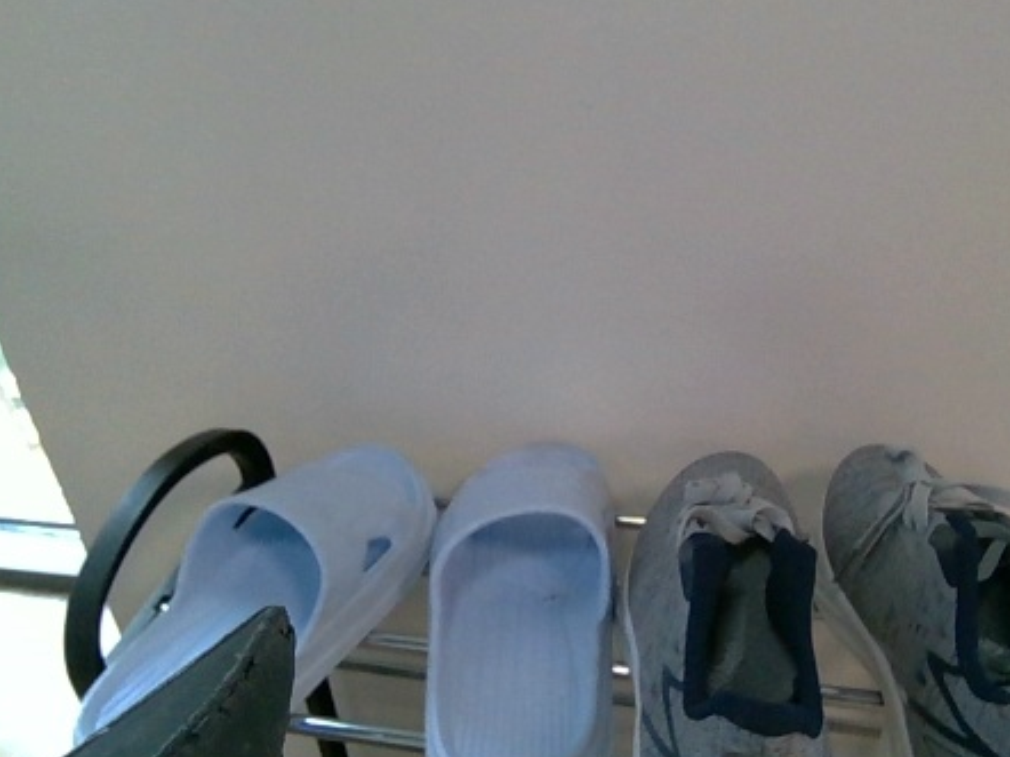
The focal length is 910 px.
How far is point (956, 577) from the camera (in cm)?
30.9
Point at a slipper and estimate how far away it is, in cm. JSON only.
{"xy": [517, 710], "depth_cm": 37.3}
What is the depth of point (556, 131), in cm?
45.1
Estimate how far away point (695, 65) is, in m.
0.43
